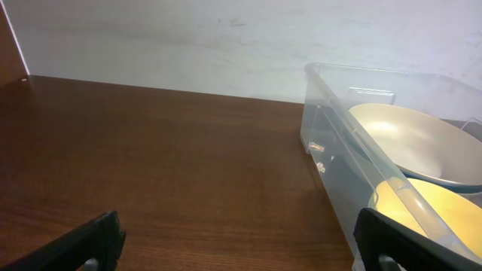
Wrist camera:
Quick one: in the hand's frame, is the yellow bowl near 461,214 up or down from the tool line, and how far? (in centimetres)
You'd move 10.9 centimetres down.
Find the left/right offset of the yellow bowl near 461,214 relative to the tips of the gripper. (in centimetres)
22.6 centimetres right, roughly.
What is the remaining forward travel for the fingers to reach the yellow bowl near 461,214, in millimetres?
The yellow bowl near 461,214: 118 millimetres.
